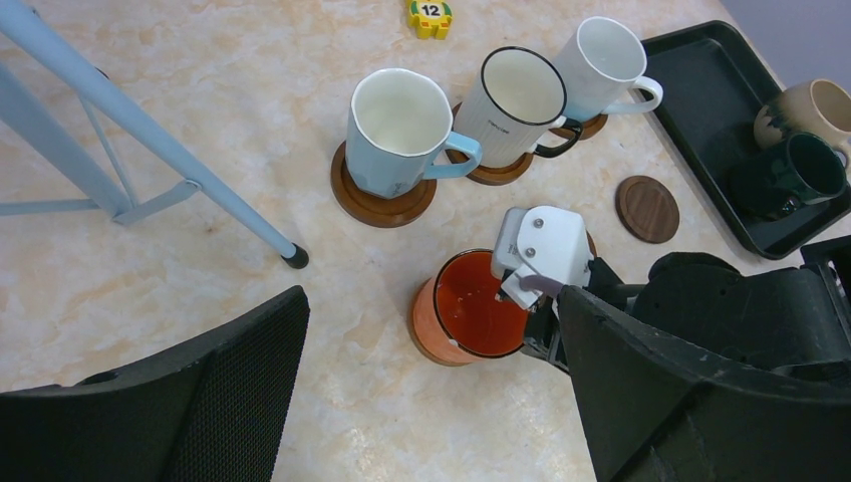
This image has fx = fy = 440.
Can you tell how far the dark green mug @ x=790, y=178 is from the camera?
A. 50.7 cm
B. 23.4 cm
A. 50.7 cm

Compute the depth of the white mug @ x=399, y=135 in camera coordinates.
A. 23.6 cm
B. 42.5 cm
B. 42.5 cm

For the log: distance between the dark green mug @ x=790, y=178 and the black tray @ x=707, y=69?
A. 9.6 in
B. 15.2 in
A. 9.6 in

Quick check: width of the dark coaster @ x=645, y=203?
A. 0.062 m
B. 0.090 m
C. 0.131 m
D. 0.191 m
B. 0.090 m

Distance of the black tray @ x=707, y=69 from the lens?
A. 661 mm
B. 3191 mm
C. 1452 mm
A. 661 mm

